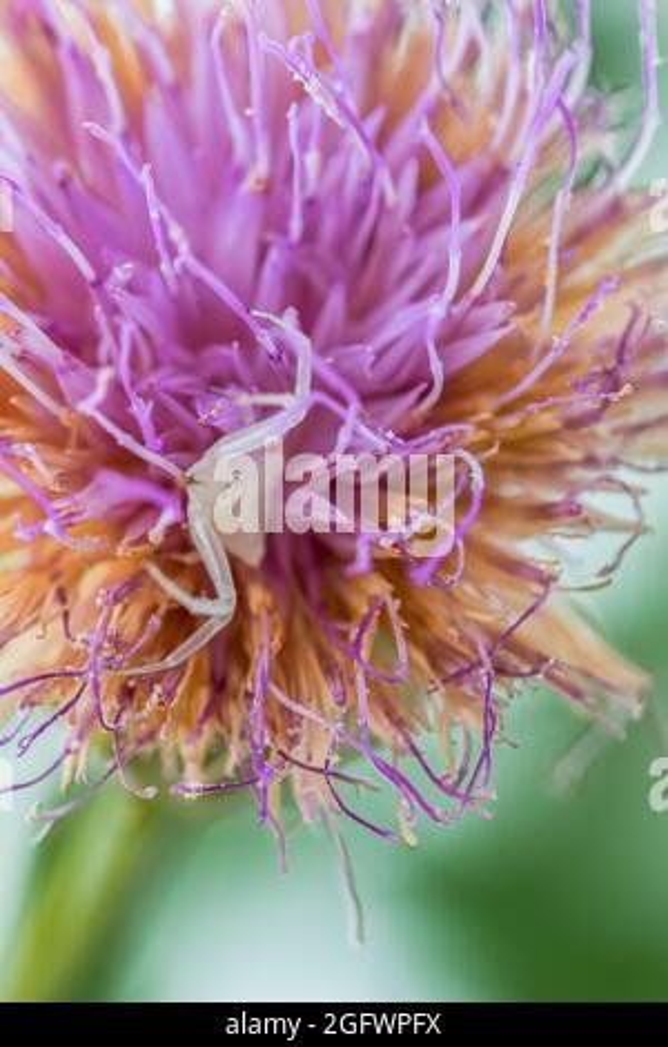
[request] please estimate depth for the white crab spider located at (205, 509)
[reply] ~8.6 cm.
